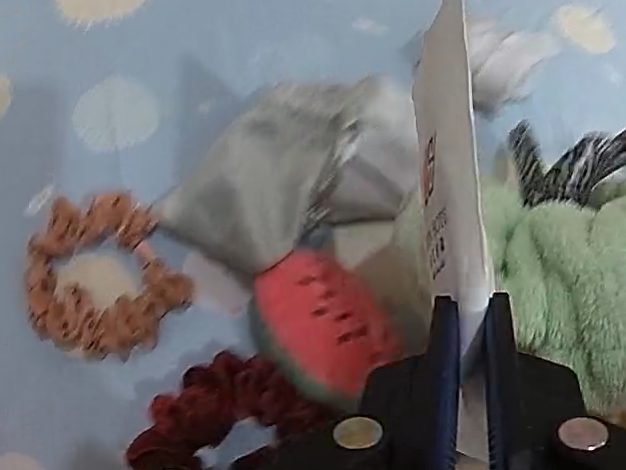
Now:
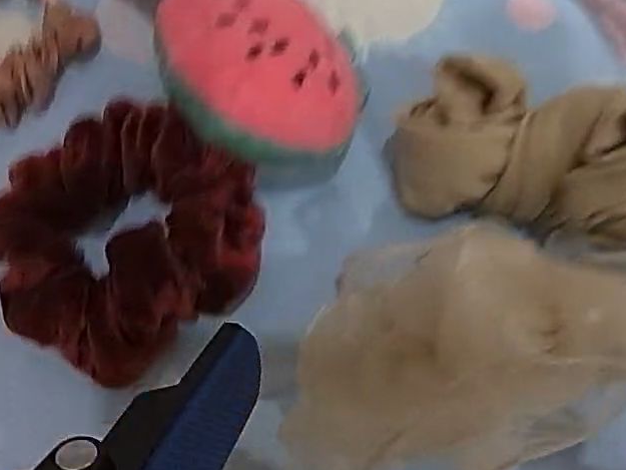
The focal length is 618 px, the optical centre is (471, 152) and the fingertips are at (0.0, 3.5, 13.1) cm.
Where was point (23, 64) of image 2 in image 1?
[136, 315]
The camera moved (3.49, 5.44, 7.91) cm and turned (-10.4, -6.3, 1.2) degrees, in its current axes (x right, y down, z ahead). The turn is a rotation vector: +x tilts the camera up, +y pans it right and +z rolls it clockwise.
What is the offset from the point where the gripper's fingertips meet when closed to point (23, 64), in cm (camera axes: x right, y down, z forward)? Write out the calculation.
Match in image 1: (136, 315)
Lens distortion: too large to triangulate
Estimated depth ≈ 15.7 cm
Right of the camera ≈ -14.2 cm
Down from the camera ≈ -2.8 cm
Offset = (right, down, depth) − fingertips = (-14.2, -2.8, 15.7) − (0.0, 3.5, 13.1) = (-14.2, -6.3, 2.6) cm
Between the fingers? no
